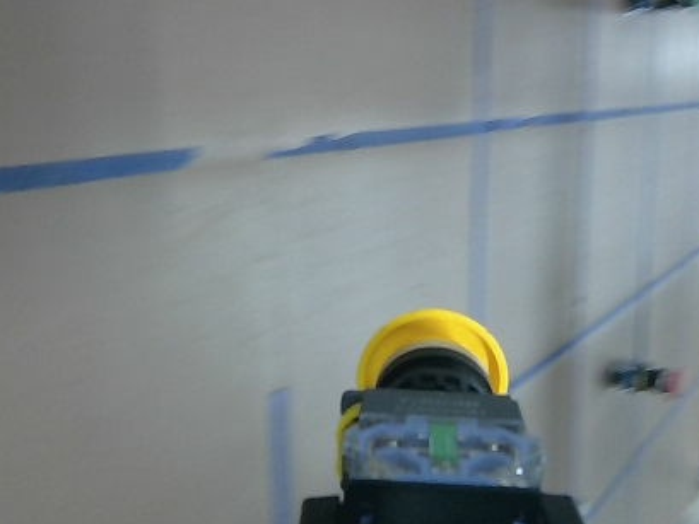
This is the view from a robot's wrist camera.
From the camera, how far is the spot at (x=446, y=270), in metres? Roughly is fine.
roughly 0.62 meters
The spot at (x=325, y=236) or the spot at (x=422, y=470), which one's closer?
the spot at (x=422, y=470)
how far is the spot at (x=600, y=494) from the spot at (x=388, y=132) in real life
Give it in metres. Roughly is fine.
roughly 0.66 meters
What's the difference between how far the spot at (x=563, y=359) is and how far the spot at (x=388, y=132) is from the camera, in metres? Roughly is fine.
roughly 0.30 meters
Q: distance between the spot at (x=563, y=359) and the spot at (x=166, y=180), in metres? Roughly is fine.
roughly 0.57 meters
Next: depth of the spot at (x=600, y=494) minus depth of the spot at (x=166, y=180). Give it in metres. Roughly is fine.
roughly 0.61 meters
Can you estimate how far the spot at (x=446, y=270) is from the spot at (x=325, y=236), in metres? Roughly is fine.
roughly 0.16 meters
